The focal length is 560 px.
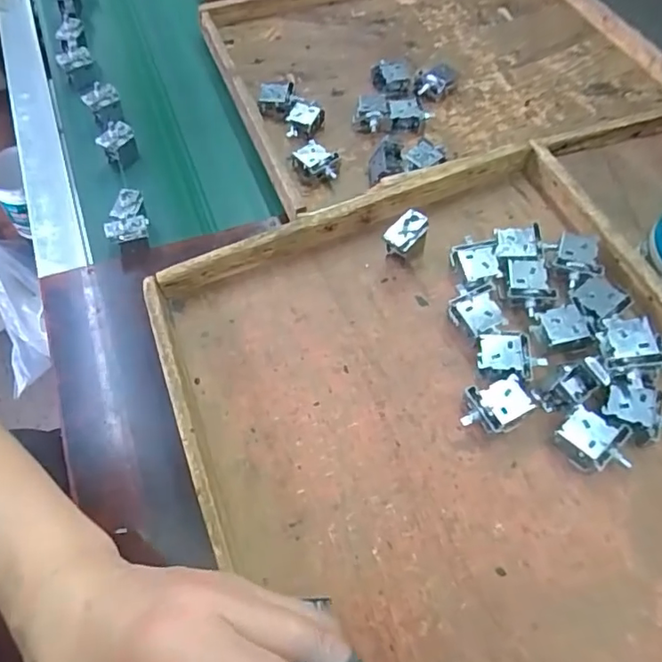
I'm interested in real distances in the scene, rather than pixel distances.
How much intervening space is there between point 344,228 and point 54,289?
288mm

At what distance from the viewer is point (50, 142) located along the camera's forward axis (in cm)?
63.8

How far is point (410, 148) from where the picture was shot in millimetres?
607

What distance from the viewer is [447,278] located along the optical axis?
504 millimetres

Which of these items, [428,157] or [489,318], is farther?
[428,157]

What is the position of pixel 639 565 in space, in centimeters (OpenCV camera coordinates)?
(20.6, 15.8, 39.1)

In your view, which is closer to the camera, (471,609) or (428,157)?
(471,609)

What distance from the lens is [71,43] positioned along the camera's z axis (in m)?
0.70

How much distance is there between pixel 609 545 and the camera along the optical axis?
1.308ft

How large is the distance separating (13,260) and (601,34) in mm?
900

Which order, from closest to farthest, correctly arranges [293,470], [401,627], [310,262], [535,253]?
[401,627]
[293,470]
[535,253]
[310,262]

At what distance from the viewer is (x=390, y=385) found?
1.532ft

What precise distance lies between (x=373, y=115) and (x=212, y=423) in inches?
15.21

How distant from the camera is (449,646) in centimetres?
37.7

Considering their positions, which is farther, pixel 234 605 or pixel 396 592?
pixel 396 592

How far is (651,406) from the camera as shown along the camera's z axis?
424mm

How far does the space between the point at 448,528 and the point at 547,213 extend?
0.31 metres

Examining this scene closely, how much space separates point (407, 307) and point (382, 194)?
11.3 cm

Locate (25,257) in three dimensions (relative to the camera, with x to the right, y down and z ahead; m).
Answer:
(-0.530, -0.127, 0.944)

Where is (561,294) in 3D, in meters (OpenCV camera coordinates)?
(0.186, -0.030, 0.474)

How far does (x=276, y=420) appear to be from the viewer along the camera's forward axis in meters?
0.46

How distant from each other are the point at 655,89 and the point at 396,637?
638 mm

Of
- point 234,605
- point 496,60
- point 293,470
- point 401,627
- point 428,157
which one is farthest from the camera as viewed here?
point 496,60
